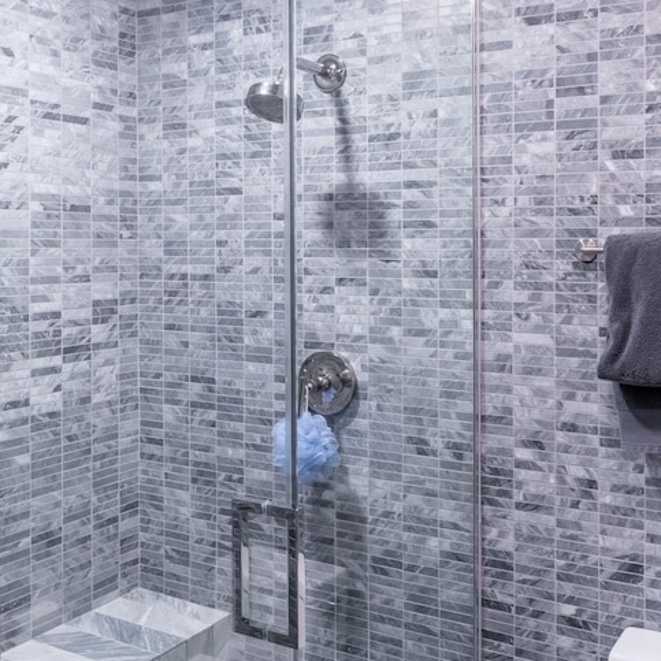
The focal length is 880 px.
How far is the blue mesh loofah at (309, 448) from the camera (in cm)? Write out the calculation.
Edge pixels: (306, 410), (306, 485)
Real size ≈ 16.0 cm
Apparent size = 485 - 410 = 75 px
Distance from the camera = focal length × real size / apparent size = 880 × 16.0 / 75 = 187.7 cm
